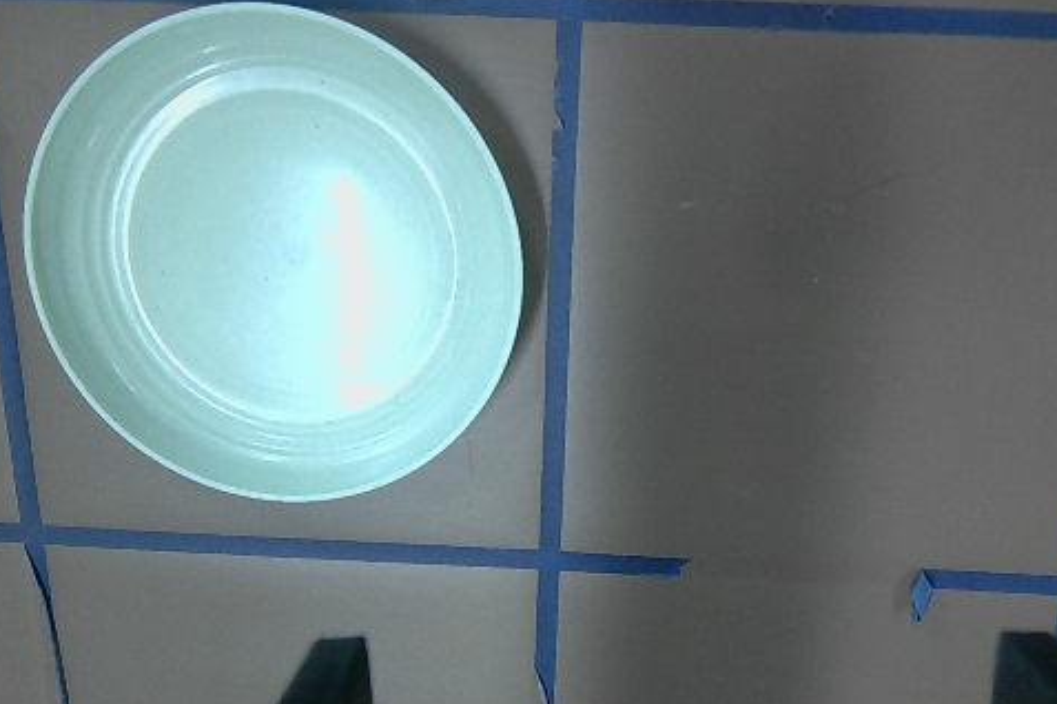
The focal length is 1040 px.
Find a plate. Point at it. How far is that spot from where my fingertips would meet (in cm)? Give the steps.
Where the fingertips would meet: pixel (678, 659), depth: about 15.9 cm
Plate: pixel (273, 255), depth: about 42.3 cm
Forward = object depth - fingertip depth = 42.3 - 15.9 = 26.4 cm
Right of the fingertips: about -14.6 cm
Down from the fingertips: about -10.1 cm
Distance = sqrt(forward^2 + right^2 + down^2) = sqrt(26.4^2 + (-14.6)^2 + (-10.1)^2) = 31.8 cm
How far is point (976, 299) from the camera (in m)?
0.428
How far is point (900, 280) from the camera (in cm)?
42.7
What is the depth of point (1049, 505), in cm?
45.6
